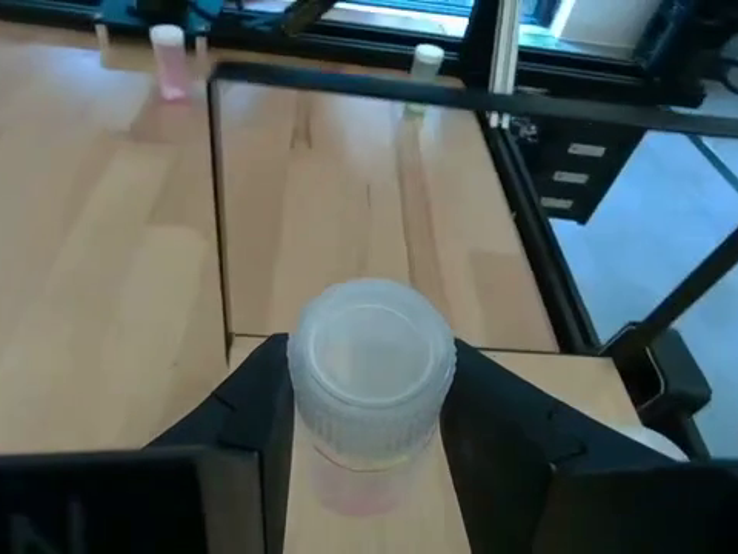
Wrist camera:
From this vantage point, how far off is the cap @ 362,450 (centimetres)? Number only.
9.1

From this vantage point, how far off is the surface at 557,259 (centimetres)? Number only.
39.5

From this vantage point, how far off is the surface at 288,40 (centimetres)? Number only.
55.8

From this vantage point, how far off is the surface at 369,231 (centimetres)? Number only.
38.2

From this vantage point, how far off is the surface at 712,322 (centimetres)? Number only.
160.5

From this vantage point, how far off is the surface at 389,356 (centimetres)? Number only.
9.2

